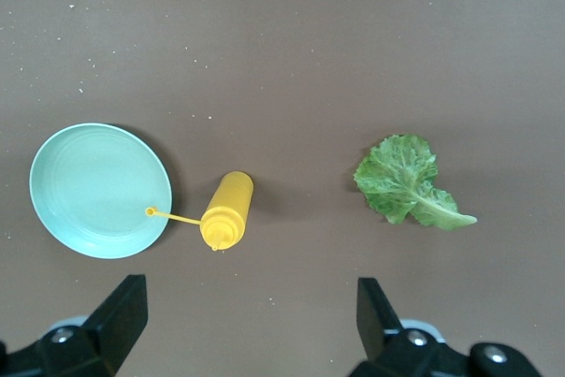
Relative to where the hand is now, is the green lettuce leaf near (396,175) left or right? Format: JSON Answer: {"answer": "right"}
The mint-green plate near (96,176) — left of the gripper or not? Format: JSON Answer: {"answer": true}
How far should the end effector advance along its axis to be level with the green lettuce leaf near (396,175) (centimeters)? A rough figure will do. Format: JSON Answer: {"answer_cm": 33}
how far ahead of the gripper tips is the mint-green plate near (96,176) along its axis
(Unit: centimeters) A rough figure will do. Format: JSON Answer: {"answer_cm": 35}
